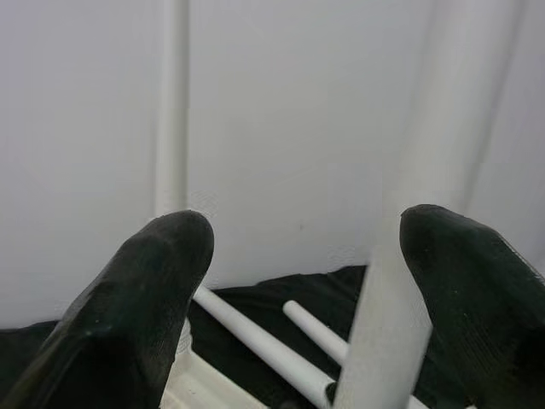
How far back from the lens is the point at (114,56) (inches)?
16.2
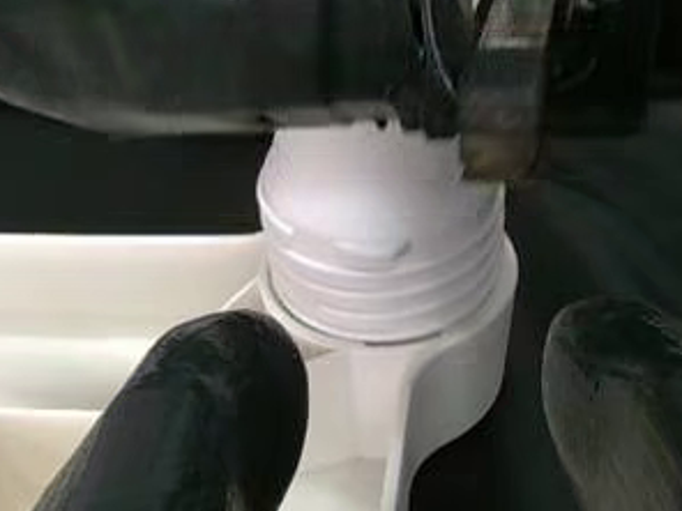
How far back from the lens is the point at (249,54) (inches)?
4.1
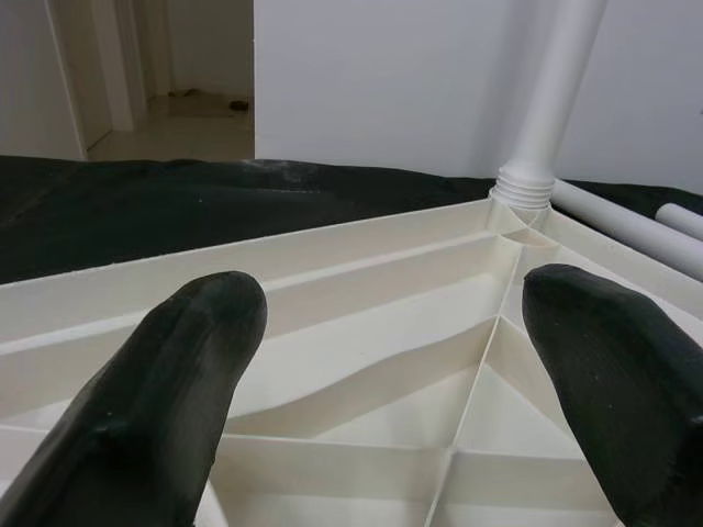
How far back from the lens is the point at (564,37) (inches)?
12.6
